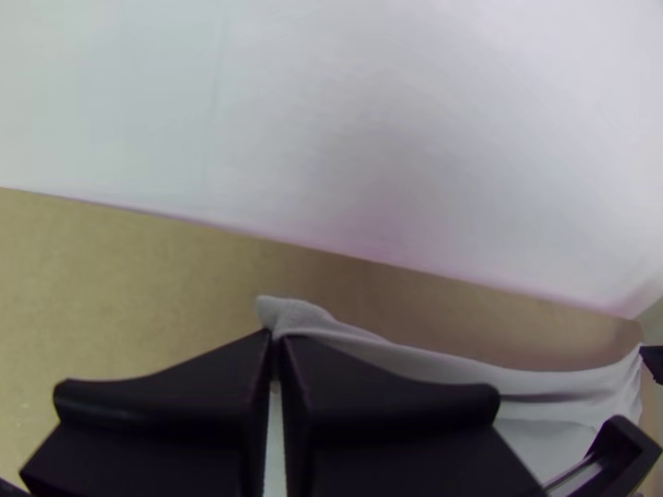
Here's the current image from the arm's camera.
[INFO] shallower of point (91, 320) and point (273, 291): Point (91, 320)
[INFO] shallower of point (508, 252) and point (435, 30): Point (435, 30)
[INFO] shallower of point (68, 185) and point (482, 38): Point (482, 38)
[INFO] range to point (306, 286): 206 millimeters
[INFO] Euclidean point (482, 38)–point (68, 185): 284 millimeters
[INFO] real distance point (273, 291) to point (435, 30): 178 millimeters
